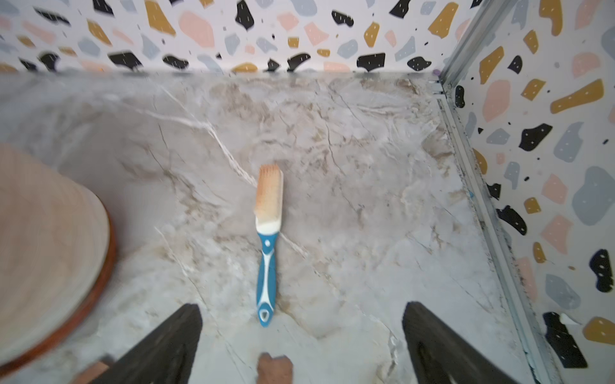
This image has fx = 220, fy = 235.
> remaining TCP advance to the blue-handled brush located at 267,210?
17.7 centimeters.
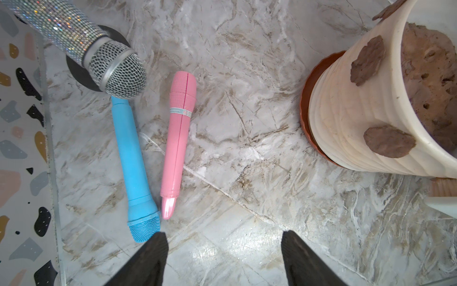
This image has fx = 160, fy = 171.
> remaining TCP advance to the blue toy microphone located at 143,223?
10.8 centimeters.
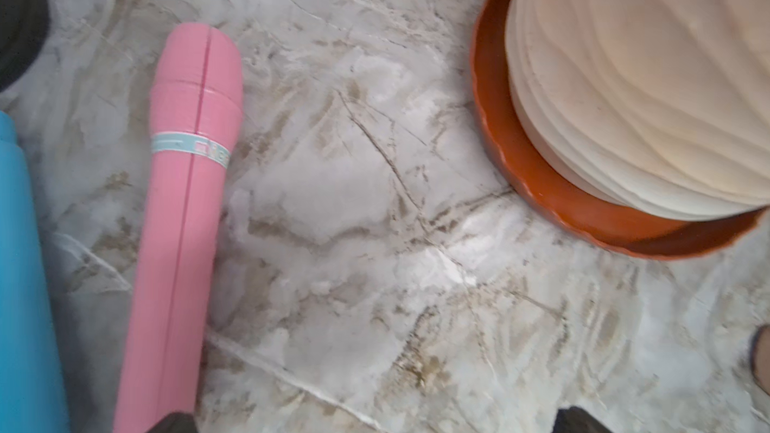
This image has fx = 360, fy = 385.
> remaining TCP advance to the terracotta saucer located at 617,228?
14.4 centimeters.
